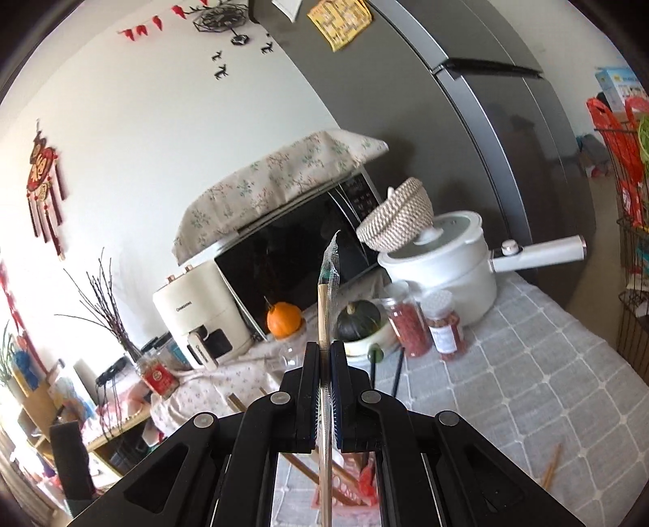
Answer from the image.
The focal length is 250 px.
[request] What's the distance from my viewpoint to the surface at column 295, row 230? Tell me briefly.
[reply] Approximately 59.5 cm.
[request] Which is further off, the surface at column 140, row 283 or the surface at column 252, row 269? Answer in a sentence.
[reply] The surface at column 140, row 283 is farther.
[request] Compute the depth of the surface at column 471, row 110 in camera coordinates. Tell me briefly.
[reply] 36.4 cm from the camera.
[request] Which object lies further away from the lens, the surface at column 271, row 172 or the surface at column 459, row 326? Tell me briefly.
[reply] Probably the surface at column 271, row 172.
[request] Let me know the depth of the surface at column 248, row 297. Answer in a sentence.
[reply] The depth is 59.1 cm.
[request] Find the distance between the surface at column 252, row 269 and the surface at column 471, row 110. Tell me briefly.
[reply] 62.6 cm or so.
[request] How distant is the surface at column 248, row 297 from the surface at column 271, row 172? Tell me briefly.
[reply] About 30.7 cm, straight-line.
